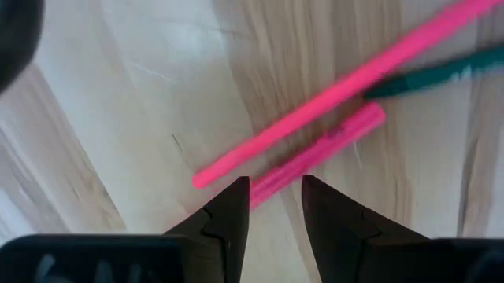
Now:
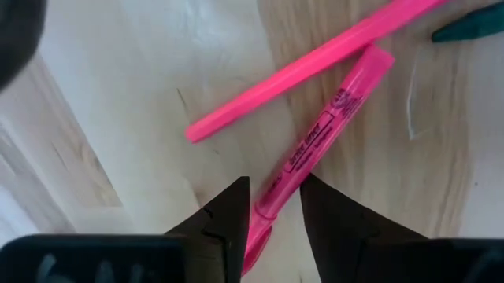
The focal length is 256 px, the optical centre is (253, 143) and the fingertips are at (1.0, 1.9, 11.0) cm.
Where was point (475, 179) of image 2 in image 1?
[415, 201]
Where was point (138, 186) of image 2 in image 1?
[141, 212]
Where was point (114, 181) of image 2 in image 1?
[119, 207]
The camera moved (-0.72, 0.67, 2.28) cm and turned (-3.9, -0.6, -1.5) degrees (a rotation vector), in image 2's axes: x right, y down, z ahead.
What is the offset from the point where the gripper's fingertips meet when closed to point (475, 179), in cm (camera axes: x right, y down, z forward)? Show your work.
Match in image 1: (415, 201)
Lens distortion: small
With the camera's turn undone = (415, 201) rotated by (3.9, 0.6, 1.5) degrees = (415, 187)
Parallax in x = 415 - 475 = -60 px
Pixels from centre = 415 - 253 = 162 px
Depth = (focal length · move right - pixels from centre · move ahead) / parallax = (256 · (-0.72) - 162 · 2.28) / (-60) = (-184.32 - 369.36) / (-60) = -553.68 / (-60) = 9.2 cm
Right of the camera = (x - centre x) · depth / focal length = (475 - 253) · 9.2 / 256 = 8.0 cm
Down from the camera = (y - centre y) · depth / focal length = (179 - 143) · 9.2 / 256 = 1.3 cm
From the fingertips = (right, down, depth) - fingertips = (8.0, 1.3, 9.2) - (1.0, 1.9, 11.0) = (7.0, -0.6, -1.8) cm
Between the fingers? no
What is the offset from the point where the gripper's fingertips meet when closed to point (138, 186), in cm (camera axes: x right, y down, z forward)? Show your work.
Match in image 1: (141, 212)
Lens distortion: small
With the camera's turn undone = (141, 212) rotated by (3.9, 0.6, 1.5) degrees = (144, 191)
Parallax in x = 144 - 138 = 6 px, too small to triangulate
Depth ≈ 12.5 cm
Right of the camera = (x - centre x) · depth / focal length = (138 - 253) · 12.5 / 256 = -5.6 cm
Down from the camera = (y - centre y) · depth / focal length = (186 - 143) · 12.5 / 256 = 2.1 cm
From the fingertips = (right, down, depth) - fingertips = (-5.6, 2.1, 12.5) - (1.0, 1.9, 11.0) = (-6.6, 0.2, 1.5) cm
Between the fingers? no
